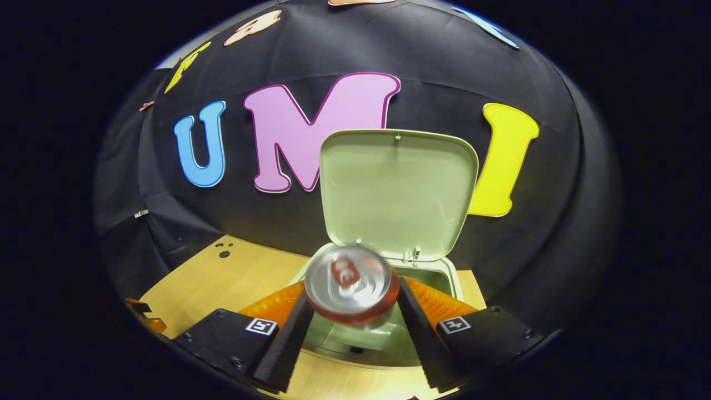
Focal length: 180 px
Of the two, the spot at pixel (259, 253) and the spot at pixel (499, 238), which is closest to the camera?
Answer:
The spot at pixel (499, 238).
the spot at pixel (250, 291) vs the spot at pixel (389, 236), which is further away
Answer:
The spot at pixel (250, 291).
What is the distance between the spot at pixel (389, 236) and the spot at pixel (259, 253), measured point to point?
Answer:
0.616 metres.
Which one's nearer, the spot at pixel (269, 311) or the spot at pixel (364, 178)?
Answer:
The spot at pixel (269, 311).
